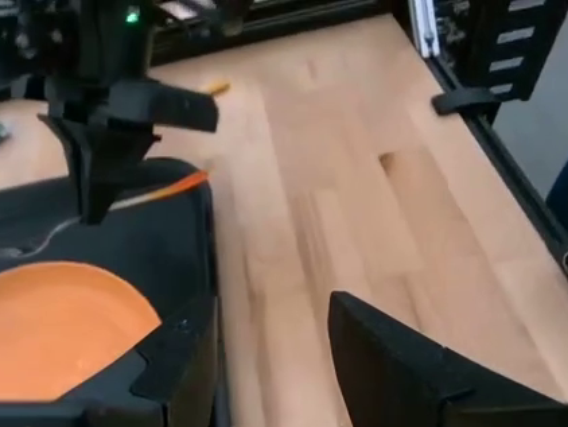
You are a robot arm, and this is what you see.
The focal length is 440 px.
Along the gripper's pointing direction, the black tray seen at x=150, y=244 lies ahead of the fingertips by 27.1 centimeters.
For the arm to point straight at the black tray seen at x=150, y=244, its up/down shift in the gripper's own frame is 8.2 centimeters down.
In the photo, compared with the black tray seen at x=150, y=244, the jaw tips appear lower.
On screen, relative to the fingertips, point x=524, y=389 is lower.
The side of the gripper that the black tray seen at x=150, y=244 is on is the left.
